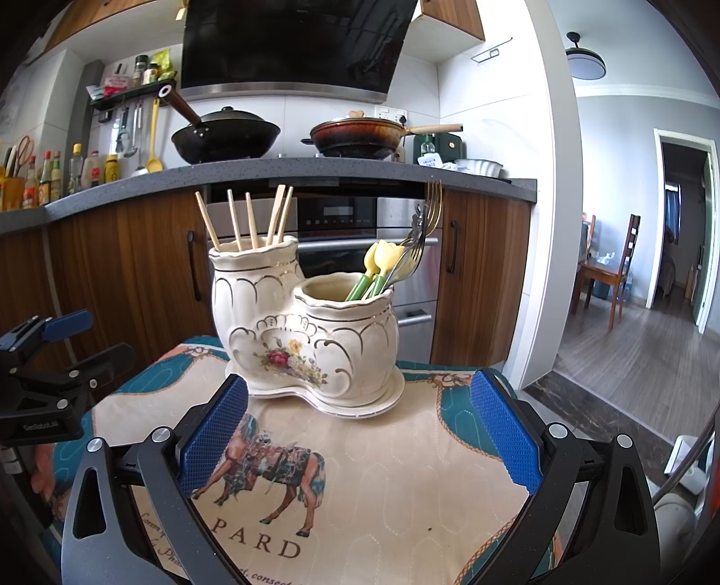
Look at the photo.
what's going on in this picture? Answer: a gripper with blue pads is in front of a cream pot holding chopsticks, forks and yellow-and-green utensils on a printed cloth, with a kitchen counter and two pans behind it and a room with a wooden chair off to the right.
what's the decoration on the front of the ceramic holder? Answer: it has a painted bunch of flowers with gold-coloured swirls around it.
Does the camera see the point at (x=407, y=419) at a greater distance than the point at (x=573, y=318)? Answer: No.
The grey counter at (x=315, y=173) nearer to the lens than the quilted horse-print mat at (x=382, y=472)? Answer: No.
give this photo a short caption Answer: a robot gripper faces a ceramic utensil holder in a home kitchen.
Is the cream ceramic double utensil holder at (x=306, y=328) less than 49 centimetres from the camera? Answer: Yes.
